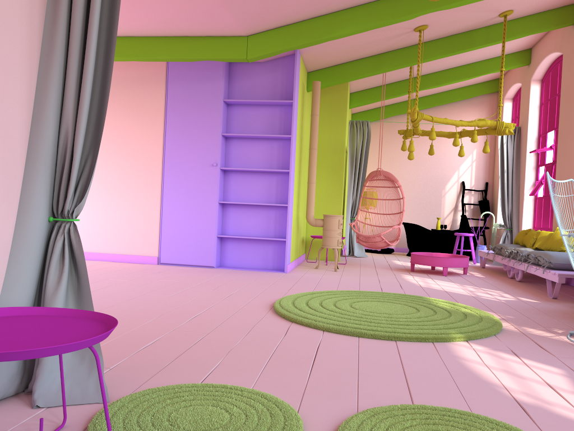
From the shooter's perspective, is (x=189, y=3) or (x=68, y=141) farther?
(x=189, y=3)

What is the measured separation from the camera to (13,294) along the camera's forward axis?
2120 millimetres

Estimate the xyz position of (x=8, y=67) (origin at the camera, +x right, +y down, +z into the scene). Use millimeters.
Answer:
(-1161, -639, 2069)

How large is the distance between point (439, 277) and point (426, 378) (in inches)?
188

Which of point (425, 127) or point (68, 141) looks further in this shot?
point (425, 127)

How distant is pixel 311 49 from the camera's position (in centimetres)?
694

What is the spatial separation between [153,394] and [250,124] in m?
5.36

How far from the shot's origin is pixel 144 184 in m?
7.06

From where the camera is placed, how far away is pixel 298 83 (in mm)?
6973

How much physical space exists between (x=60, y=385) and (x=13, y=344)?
2.66 feet

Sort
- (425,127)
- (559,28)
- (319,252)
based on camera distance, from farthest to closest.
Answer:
(425,127) → (559,28) → (319,252)

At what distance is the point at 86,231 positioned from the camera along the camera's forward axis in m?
7.20

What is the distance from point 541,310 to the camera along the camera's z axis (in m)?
4.90

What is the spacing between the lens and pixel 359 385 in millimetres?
2465

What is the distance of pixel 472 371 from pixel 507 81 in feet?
31.9

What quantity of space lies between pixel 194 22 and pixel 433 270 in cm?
520

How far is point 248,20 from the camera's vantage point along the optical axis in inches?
220

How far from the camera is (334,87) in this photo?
8830 millimetres

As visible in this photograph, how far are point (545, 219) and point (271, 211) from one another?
200 inches

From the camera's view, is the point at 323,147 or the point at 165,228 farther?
the point at 323,147

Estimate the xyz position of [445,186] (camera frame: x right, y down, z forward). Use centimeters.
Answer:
(375, -83, 1172)

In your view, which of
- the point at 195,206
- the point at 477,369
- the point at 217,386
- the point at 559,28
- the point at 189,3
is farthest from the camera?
the point at 559,28

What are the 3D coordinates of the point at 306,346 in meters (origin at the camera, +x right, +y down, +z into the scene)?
(0.12, 0.79, 3.14)
